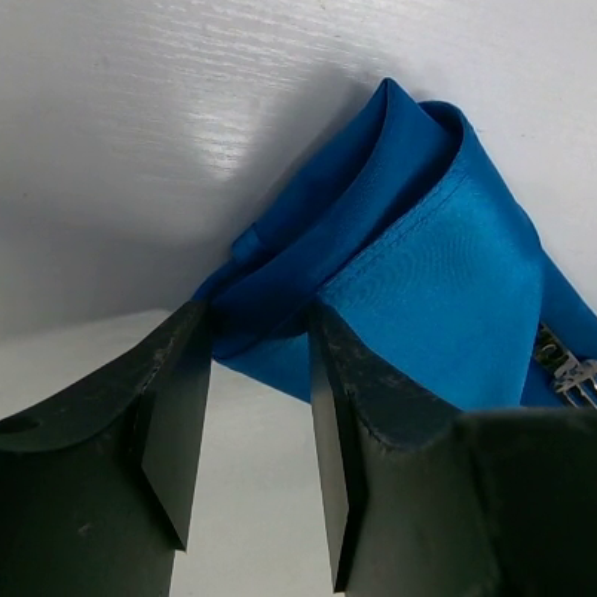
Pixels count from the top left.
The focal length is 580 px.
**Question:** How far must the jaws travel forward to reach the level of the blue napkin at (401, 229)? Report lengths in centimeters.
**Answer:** 1.4 cm

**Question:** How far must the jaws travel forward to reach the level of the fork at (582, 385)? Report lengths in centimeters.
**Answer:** 3.2 cm

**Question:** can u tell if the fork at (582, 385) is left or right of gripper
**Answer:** right

